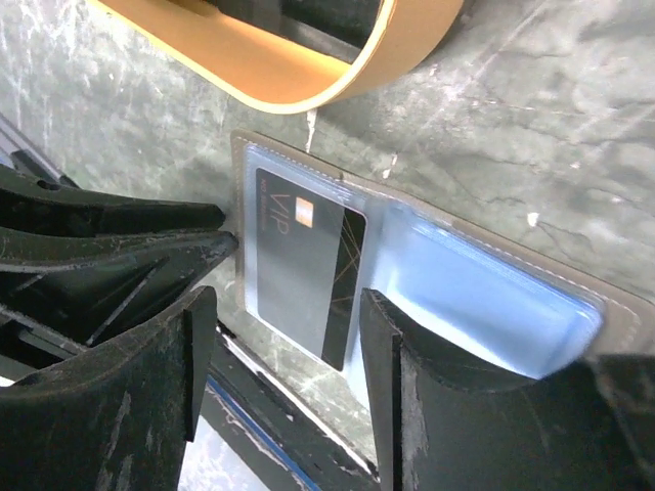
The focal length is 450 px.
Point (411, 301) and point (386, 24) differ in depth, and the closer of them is point (386, 24).
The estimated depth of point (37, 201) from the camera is 0.176 m.
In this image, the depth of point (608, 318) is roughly 0.128 m.
